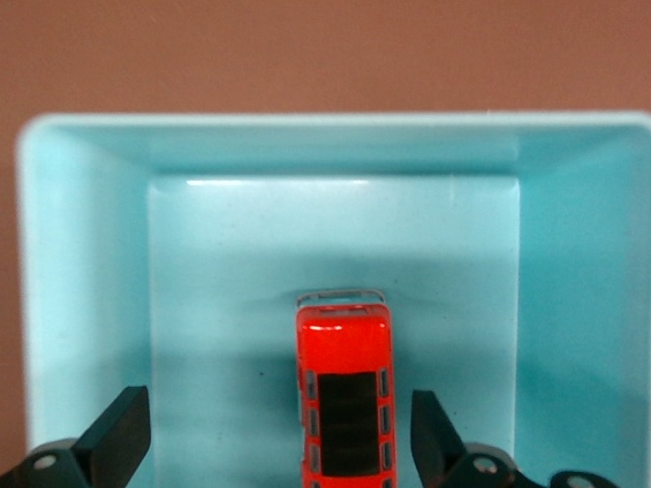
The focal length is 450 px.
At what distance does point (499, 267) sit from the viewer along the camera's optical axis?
26.6 cm

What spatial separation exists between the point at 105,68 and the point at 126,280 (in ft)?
0.409

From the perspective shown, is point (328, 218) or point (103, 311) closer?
point (103, 311)

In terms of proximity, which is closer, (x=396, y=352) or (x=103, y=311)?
(x=103, y=311)

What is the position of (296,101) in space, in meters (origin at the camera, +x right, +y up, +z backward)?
(-0.017, 0.083, -0.257)

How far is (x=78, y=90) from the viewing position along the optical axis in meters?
0.253

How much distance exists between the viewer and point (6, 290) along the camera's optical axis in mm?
259

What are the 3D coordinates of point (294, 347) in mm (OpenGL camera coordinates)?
(-19, -61, -266)

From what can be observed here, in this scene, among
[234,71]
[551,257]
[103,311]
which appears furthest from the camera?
[234,71]

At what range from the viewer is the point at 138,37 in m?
0.252

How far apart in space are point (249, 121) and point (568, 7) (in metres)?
0.219

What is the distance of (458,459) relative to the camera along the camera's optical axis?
114 millimetres

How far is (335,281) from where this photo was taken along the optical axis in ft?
0.866

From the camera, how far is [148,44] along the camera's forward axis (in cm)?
25.3

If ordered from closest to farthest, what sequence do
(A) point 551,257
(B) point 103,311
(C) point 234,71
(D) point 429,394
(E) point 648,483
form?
(D) point 429,394 < (E) point 648,483 < (B) point 103,311 < (A) point 551,257 < (C) point 234,71

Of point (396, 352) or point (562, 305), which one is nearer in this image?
point (562, 305)

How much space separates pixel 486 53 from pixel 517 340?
0.170m

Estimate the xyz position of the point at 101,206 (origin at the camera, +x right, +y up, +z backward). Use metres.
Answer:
(-0.106, 0.018, -0.208)

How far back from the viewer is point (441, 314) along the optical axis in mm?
267

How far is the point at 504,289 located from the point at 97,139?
0.230 meters

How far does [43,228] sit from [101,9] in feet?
0.506

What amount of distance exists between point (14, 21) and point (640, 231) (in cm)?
33.5

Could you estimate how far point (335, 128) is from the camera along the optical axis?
159 millimetres
